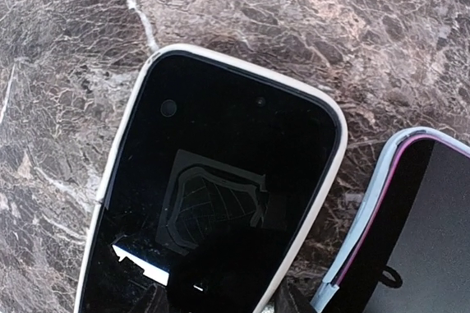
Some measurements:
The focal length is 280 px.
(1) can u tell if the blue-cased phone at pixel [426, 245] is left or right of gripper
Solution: Right
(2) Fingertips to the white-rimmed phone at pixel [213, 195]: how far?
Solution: Roughly 3.8 cm
